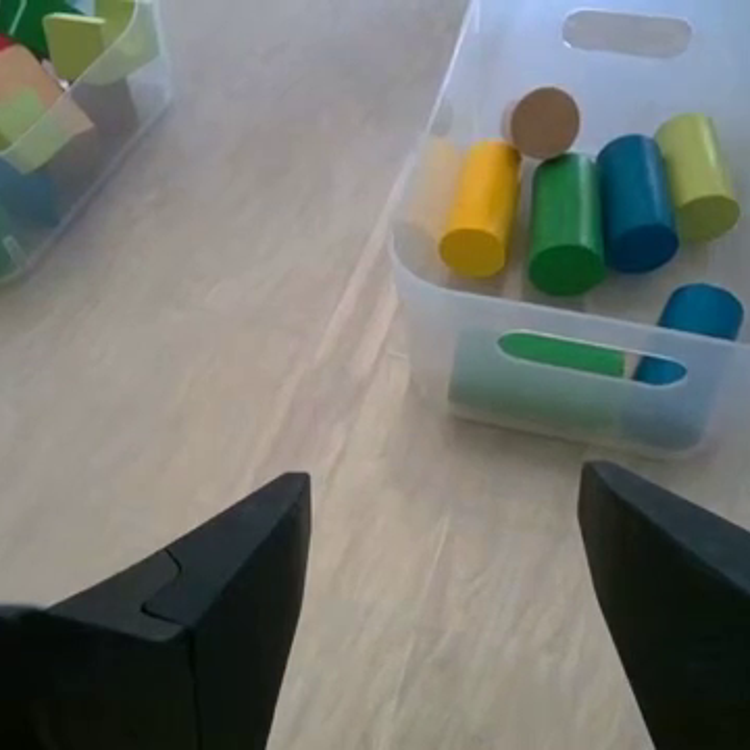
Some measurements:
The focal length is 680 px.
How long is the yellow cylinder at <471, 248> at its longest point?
It measures roughly 6.5 cm.
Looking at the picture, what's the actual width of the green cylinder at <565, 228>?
Approximately 2.8 cm.
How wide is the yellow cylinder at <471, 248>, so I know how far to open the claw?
Around 2.5 cm, I'd say.
